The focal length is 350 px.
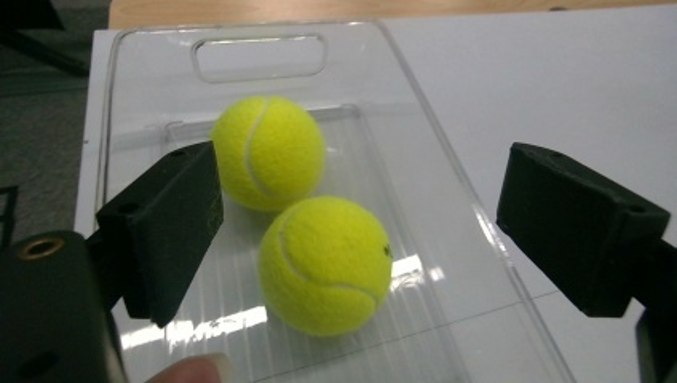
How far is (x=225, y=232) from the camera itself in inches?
8.33

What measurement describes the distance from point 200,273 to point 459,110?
0.793 feet

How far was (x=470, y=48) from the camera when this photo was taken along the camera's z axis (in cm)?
35.6

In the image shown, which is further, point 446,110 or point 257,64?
point 446,110

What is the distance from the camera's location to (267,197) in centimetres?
18.8

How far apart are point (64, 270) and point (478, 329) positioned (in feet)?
0.674

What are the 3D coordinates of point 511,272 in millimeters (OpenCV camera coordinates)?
(72, 33, 143)

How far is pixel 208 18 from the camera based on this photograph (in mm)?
362

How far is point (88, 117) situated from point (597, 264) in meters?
0.302

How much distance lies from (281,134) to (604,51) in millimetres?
408

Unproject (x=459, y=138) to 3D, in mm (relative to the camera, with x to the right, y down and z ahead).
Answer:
(99, -44, 284)

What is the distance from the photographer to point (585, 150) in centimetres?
29.7

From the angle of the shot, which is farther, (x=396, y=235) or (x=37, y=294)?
(x=396, y=235)

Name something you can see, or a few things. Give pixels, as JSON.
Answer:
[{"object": "clear tray", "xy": [261, 61]}]

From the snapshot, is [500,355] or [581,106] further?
[581,106]

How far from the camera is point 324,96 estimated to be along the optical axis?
0.286m

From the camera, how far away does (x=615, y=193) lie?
2.69 inches

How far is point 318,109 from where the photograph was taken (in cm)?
27.7
